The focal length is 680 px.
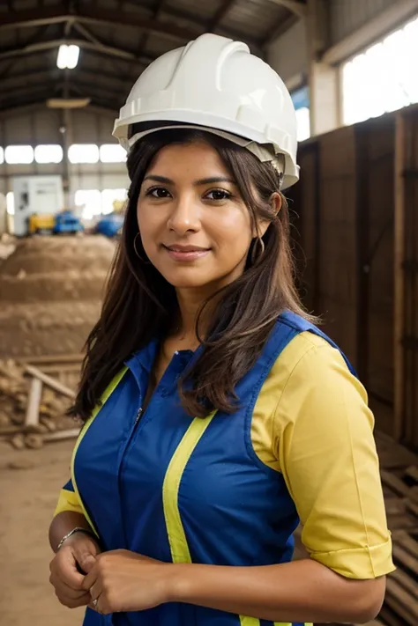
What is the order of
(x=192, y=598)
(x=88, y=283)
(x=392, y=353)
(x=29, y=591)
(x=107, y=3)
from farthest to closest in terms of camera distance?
(x=107, y=3)
(x=88, y=283)
(x=392, y=353)
(x=29, y=591)
(x=192, y=598)

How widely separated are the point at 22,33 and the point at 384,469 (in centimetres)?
1644

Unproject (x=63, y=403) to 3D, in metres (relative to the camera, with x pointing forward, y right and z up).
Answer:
(8.41, -1.81, -1.12)

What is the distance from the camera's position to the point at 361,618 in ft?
4.19

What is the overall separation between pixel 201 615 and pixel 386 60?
359 inches

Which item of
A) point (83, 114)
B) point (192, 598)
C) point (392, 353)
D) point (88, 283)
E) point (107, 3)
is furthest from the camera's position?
point (83, 114)

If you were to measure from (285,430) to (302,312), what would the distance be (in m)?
0.35

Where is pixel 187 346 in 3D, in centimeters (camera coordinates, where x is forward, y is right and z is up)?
(165, -5, -8)

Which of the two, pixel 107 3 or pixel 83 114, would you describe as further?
pixel 83 114

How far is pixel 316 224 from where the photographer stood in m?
8.18

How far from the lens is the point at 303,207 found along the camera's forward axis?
866 cm

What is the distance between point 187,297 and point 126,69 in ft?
74.9

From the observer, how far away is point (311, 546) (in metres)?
1.26

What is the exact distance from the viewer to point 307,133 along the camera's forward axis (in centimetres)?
1290

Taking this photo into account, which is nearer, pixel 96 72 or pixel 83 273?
pixel 83 273

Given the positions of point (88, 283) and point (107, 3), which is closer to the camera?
point (88, 283)

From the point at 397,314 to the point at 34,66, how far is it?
20.1 metres

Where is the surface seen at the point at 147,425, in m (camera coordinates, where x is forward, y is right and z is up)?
(1.41, -0.13, -0.23)

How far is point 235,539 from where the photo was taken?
52.7 inches

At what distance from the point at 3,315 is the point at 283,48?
307 inches

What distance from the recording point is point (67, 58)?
49.3 ft

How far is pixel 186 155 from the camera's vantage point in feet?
4.59

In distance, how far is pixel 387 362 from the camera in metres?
6.62
